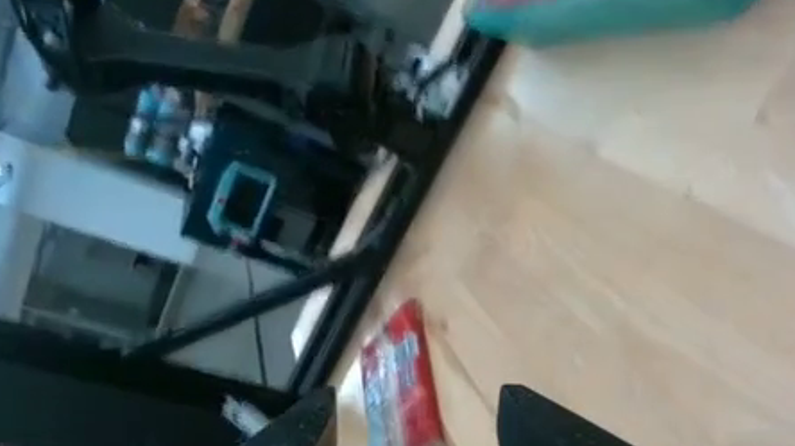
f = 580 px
[request] Work out how far left or right the teal basket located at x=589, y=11 is from the claw. Report lengths in centimeters. Answer in a sentence.
[reply] It's 15 cm right.
[request] Check the wrist cam and decide if the hand goes up or down to aim at the teal basket. Tell me briefly.
[reply] Up from the camera's view.
[request] In the direction the gripper is pointing, how far off is the teal basket in centimeters? Tell me briefly.
[reply] Something like 35 cm.
